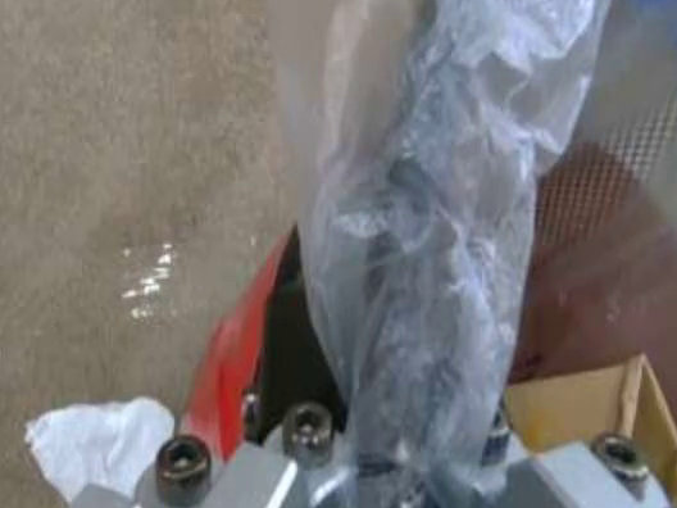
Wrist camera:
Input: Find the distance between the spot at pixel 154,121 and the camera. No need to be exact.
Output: 50 centimeters
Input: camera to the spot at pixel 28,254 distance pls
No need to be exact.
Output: 44 centimeters
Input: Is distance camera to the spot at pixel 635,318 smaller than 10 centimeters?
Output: No
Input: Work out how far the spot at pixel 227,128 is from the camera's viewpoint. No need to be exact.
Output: 52 centimeters
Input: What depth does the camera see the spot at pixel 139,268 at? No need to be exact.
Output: 47 centimeters
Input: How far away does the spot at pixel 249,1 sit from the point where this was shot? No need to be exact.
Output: 57 centimeters
